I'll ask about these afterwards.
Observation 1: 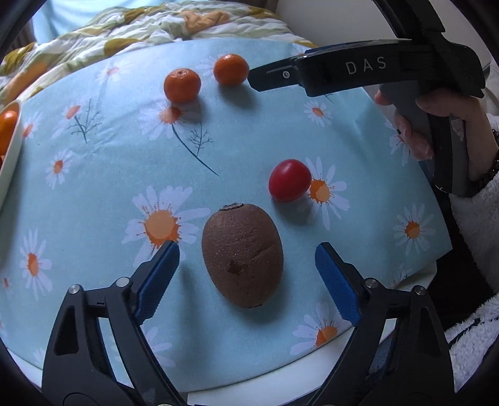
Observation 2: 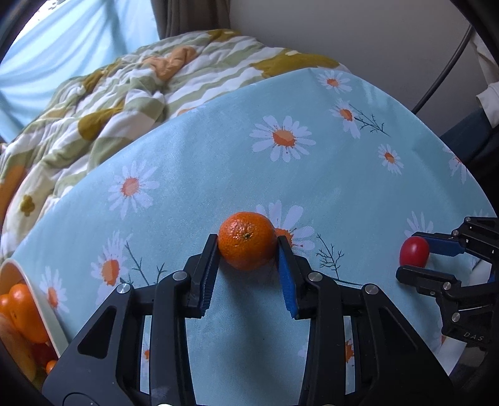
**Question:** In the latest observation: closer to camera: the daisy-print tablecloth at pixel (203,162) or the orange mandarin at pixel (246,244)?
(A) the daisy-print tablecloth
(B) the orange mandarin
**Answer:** (B) the orange mandarin

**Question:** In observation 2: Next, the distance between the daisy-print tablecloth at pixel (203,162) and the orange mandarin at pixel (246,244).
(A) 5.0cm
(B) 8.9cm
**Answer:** (B) 8.9cm

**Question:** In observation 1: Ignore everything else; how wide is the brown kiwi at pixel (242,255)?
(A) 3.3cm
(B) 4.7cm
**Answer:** (B) 4.7cm

